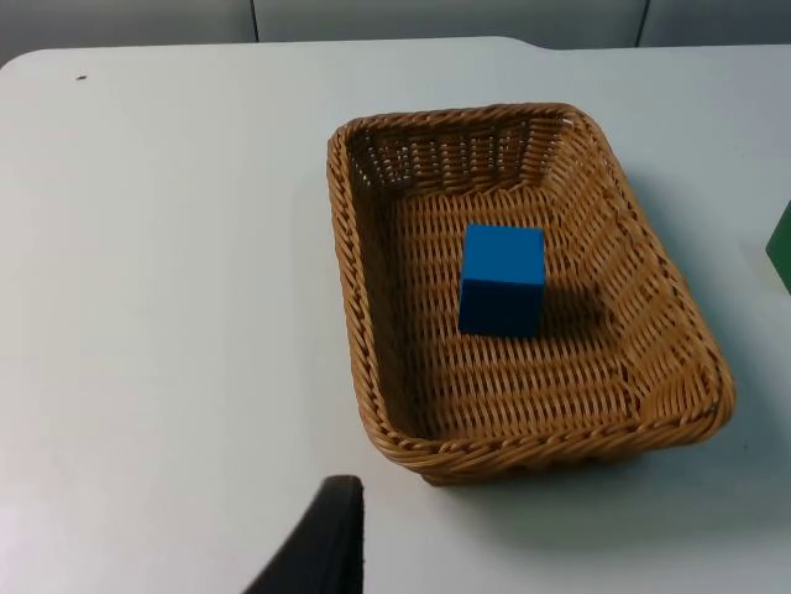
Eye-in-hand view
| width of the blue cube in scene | 2.0 in |
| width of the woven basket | 7.8 in |
